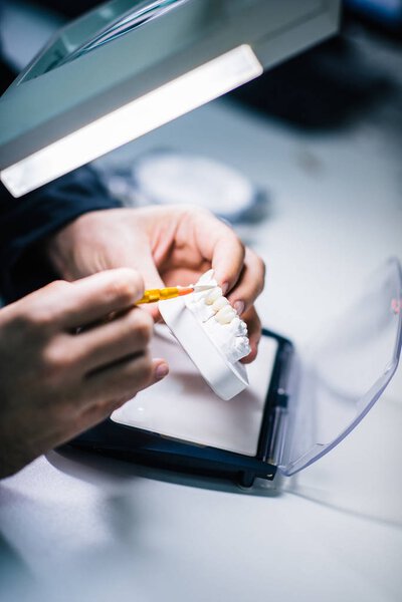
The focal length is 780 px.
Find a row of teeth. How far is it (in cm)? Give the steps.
Pixel: (220, 306)
Endpoints: (211, 291), (230, 322)
Apparent size = sqrt((230 - 211)^2 + (322 - 291)^2) = 36 px
Real size: about 1.7 cm
Distance from the camera = focal length * real size / apparent size = 780 * 1.7 / 36 = 36.8 cm
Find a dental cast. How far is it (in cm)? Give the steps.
Pixel: (218, 318)
Endpoints: (197, 282), (241, 357)
Apparent size = sqrt((241 - 197)^2 + (357 - 282)^2) = 87 px
Real size: about 4.0 cm
Distance from the camera = focal length * real size / apparent size = 780 * 4.0 / 87 = 35.9 cm
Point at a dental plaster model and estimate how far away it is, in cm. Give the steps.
Pixel: (210, 335)
Endpoints: (192, 285), (237, 393)
Apparent size = sqrt((237 - 192)^2 + (393 - 285)^2) = 117 px
Real size: about 5.4 cm
Distance from the camera = focal length * real size / apparent size = 780 * 5.4 / 117 = 36.0 cm
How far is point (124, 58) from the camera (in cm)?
29.1
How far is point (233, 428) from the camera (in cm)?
38.0
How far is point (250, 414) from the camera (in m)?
0.390
